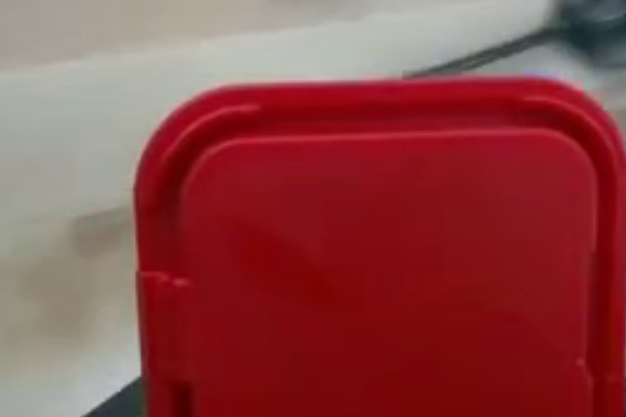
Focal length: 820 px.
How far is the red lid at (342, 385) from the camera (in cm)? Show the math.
Physical size ≈ 4.6 cm
Opposite edges: (147, 385), (624, 385)
Apparent size = 624 − 147 = 477 px
Distance from the camera = focal length × physical size / apparent size = 820 × 4.6 / 477 = 7.9 cm
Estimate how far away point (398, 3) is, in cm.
26.3
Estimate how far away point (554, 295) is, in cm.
7.5
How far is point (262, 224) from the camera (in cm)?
7.3
